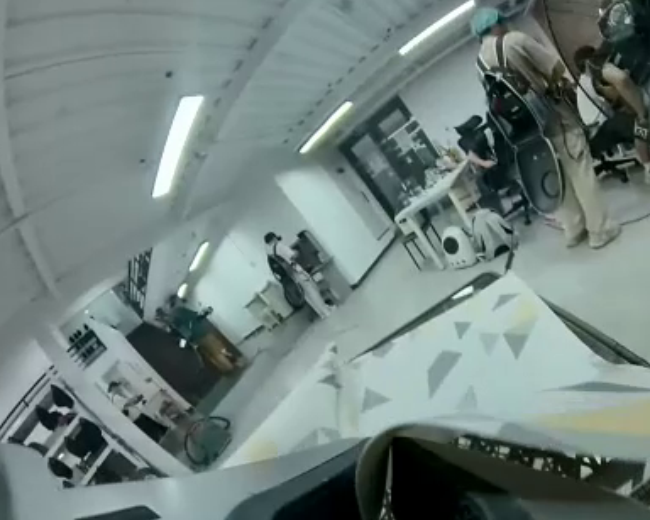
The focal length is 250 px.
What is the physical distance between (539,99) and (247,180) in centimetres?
458.8

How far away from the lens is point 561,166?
110.2cm

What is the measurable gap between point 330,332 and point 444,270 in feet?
6.024

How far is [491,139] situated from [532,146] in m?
1.184

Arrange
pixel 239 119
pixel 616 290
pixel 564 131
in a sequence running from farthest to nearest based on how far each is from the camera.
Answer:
pixel 239 119, pixel 564 131, pixel 616 290

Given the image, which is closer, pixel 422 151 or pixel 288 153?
pixel 422 151

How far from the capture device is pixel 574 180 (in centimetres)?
109.3

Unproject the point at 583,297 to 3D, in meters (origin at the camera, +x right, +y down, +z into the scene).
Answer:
(1.445, 0.142, 0.988)

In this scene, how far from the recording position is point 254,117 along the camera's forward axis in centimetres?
359.0

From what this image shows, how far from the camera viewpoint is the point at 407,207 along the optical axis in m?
2.782

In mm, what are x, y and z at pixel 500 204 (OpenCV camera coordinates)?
(2211, -826, 2865)

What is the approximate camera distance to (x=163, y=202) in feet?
12.289

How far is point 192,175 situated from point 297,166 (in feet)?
7.108

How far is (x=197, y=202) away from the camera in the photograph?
4.515 metres

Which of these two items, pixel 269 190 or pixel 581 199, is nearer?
pixel 581 199

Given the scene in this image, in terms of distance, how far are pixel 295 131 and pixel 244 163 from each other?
109.1cm

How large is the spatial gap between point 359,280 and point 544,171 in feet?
12.629

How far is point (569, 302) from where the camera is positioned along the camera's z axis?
41.11 inches

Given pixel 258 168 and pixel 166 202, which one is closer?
pixel 166 202

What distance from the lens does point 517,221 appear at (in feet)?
7.825

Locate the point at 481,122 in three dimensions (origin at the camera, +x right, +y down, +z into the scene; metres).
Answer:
(1.684, -1.673, 2.517)

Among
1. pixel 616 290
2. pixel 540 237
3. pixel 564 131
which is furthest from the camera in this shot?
pixel 540 237

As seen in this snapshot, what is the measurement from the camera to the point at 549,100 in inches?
39.45
